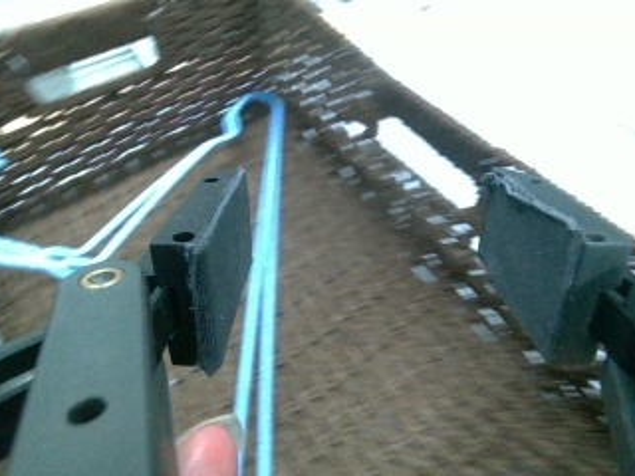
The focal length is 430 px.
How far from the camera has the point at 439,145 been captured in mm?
229

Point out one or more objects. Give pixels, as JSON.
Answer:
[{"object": "light blue wire hangers", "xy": [260, 298]}]

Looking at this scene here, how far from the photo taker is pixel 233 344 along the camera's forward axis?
260mm

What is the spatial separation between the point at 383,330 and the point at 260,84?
0.798ft

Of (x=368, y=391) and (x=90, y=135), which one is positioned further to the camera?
(x=90, y=135)

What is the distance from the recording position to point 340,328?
26.4cm

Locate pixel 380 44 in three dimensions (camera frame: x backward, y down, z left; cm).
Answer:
(-45.8, -20.8, -6.8)

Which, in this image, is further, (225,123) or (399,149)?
(225,123)

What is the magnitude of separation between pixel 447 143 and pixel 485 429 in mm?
155

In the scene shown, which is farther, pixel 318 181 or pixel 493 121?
pixel 493 121

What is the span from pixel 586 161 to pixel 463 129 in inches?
8.20

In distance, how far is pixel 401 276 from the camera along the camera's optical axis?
285 mm

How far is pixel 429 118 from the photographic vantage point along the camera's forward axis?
22.8 centimetres

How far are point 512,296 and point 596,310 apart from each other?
0.070ft

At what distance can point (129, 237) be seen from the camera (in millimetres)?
308

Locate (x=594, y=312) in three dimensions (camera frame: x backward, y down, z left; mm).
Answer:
(-80, 14, -53)

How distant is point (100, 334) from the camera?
0.064 m

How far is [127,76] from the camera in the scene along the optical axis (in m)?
0.310
